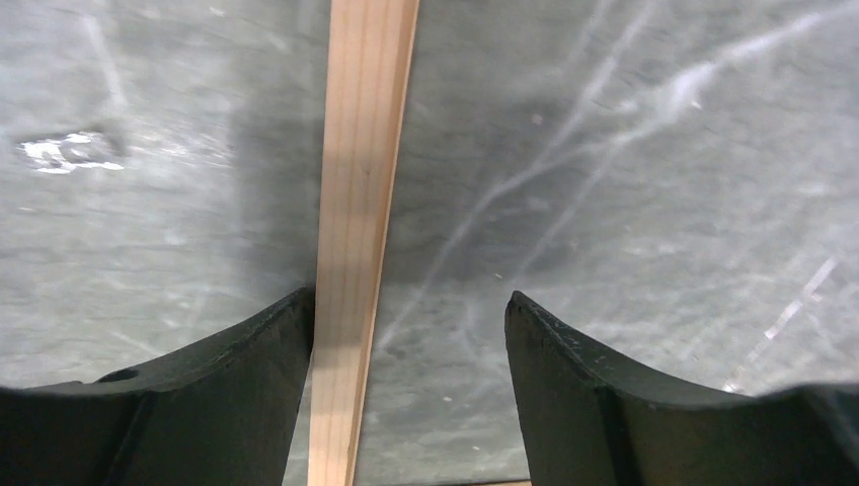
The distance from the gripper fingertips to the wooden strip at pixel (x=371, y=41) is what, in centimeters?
8.0
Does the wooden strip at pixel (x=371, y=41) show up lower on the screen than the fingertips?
no
